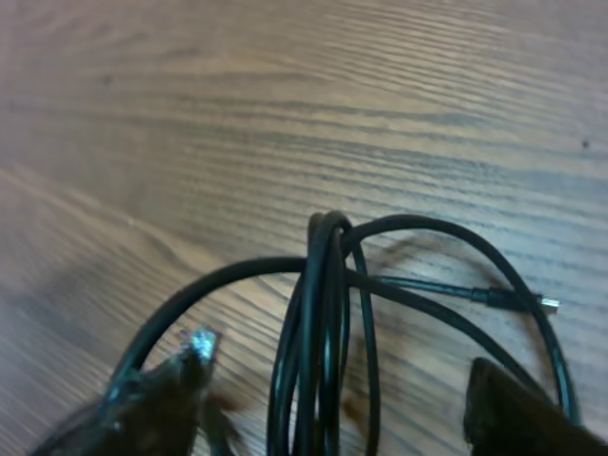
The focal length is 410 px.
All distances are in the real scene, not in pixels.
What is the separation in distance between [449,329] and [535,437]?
0.13m

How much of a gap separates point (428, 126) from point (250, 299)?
134 mm

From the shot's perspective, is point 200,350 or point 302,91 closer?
point 200,350

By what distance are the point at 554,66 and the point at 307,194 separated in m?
0.15

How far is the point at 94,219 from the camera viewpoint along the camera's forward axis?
271mm

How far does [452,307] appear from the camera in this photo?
0.626 ft

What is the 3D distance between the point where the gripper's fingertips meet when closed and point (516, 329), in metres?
0.12

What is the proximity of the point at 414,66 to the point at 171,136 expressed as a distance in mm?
155

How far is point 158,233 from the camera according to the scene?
254mm

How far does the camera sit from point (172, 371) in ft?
0.27

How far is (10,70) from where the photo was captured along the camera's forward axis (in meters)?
0.33

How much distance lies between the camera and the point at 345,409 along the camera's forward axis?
19.5 cm

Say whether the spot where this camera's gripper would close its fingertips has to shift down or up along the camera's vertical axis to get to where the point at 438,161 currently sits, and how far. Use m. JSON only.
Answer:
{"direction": "up", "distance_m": 0.069}

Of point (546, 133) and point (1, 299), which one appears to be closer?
point (546, 133)

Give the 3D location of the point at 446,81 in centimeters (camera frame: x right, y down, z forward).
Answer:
(7.8, -8.0, 21.8)

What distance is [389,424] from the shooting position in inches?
7.39

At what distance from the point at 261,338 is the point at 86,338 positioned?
0.365 ft

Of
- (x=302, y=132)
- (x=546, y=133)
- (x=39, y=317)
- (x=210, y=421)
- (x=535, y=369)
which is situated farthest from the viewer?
(x=39, y=317)

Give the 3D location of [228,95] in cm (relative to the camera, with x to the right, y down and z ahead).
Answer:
(-4.7, -8.3, 26.2)

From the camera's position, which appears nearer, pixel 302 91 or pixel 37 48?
pixel 302 91

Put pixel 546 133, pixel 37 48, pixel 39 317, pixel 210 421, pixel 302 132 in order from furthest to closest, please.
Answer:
pixel 37 48
pixel 39 317
pixel 302 132
pixel 210 421
pixel 546 133

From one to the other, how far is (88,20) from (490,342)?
0.35 m

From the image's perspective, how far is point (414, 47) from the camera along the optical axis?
229 millimetres

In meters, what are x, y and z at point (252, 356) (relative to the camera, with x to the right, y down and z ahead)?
(-0.026, 0.067, 0.217)

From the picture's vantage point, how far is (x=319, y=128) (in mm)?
236

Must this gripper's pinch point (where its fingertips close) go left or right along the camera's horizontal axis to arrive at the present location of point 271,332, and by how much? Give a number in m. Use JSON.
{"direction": "left", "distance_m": 0.024}

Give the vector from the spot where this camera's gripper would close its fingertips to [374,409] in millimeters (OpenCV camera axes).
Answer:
(25, 50, 95)
